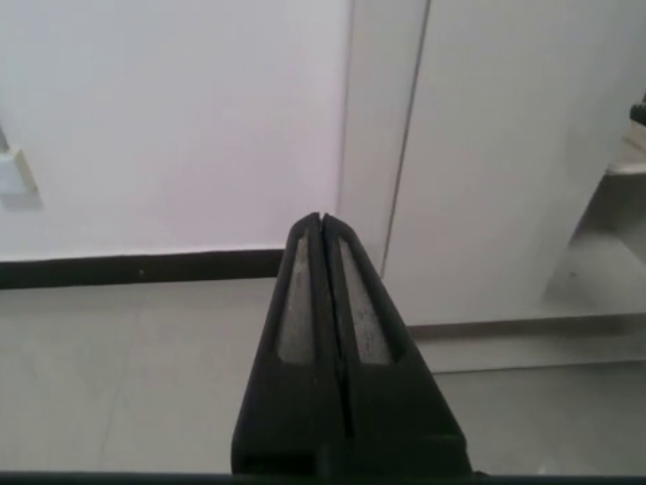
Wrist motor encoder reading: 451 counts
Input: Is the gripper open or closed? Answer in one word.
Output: Closed
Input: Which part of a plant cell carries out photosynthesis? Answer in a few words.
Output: The chloroplast
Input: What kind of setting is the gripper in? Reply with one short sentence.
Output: It is indoors, in a room with a pale floor and a white wall.
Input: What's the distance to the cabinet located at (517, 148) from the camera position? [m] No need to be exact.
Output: about 0.44 m
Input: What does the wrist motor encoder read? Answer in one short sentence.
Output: The wrist motor encoder reads 451 counts.
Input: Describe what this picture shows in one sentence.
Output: A black gripper with grey pads points toward a white wall with a dark baseboard, with a pale cabinet-like unit on the right and a light floor below.
